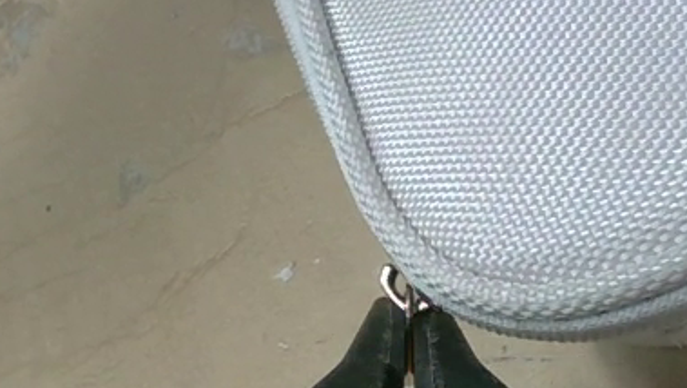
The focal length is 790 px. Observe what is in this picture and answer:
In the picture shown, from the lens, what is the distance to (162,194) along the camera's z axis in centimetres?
29.5

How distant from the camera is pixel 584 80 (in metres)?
0.11

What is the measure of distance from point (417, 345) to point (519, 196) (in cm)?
2.6

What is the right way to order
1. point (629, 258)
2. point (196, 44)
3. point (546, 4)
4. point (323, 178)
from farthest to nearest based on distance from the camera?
point (196, 44) > point (323, 178) > point (546, 4) > point (629, 258)

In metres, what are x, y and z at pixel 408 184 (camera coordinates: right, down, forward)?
(0.010, -0.001, 0.121)

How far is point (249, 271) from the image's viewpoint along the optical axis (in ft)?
0.87

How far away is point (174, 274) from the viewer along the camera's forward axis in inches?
11.15

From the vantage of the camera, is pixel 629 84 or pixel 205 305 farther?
pixel 205 305

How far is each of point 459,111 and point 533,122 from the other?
1.3 cm

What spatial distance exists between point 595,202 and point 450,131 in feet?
0.09

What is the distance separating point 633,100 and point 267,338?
17.2cm

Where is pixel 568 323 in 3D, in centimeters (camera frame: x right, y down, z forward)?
(3.0, 1.7, 10.1)

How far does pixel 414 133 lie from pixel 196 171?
17.6cm

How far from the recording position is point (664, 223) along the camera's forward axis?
0.317 ft

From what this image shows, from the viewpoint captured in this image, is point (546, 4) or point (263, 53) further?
point (263, 53)

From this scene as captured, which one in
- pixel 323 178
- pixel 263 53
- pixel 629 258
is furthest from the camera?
pixel 263 53

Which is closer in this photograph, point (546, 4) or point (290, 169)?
point (546, 4)

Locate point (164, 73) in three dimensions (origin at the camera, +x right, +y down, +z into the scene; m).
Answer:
(-0.067, -0.045, 0.309)

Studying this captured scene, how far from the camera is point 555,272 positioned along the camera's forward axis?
0.337 ft

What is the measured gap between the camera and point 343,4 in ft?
0.46

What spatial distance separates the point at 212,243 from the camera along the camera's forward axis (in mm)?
276

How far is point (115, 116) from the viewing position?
320mm

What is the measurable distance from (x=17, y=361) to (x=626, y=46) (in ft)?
0.94
